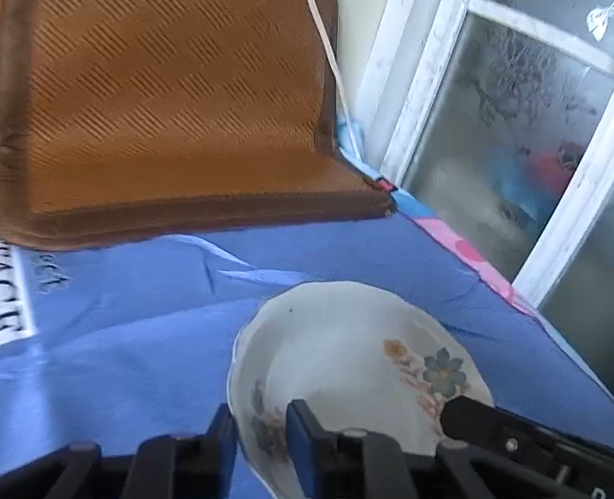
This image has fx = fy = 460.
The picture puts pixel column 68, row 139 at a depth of 36.4 cm.
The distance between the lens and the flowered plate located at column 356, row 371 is 18.0 cm.
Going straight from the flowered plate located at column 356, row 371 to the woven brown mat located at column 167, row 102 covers 33.5 cm.
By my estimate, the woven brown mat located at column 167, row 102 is 40.8 cm from the camera.
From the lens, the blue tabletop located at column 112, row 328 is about 21.2 cm away.
